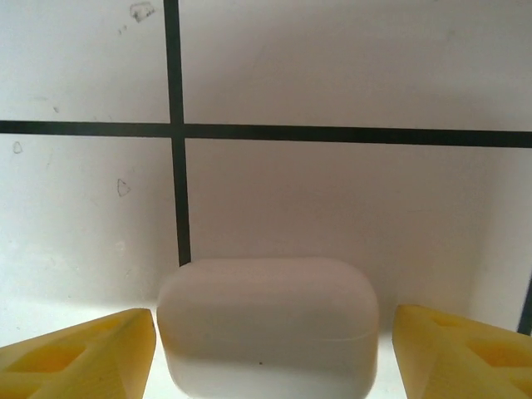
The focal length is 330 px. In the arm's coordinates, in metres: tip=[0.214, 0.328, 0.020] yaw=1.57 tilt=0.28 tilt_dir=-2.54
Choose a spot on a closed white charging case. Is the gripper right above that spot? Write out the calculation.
Closed white charging case: pixel (268, 324)
Going straight down, the gripper lands at: (273, 324)
Gap right in the picture: about 0.000 m
Gap up in the picture: about 0.006 m
Picture right, in the arm's axes = (cos(yaw), sin(yaw)) = (cos(1.57), sin(1.57)) = (0.001, 1.000)
Picture up, in the arm's axes = (-sin(yaw), cos(yaw)) = (-1.000, 0.001)
Move = gap right * picture right + gap up * picture up = 0.000 * (0.001, 1.000) + 0.006 * (-1.000, 0.001) = (-0.006, 0.000) m
New position = tip + move = (0.214, 0.328) + (-0.006, 0.000) = (0.208, 0.328) m
Length of the move = sqrt((-0.006)^2 + 0.000^2) = 0.006 m
Lined up (within 0.02 m)? 0.006 < 0.02, so yes
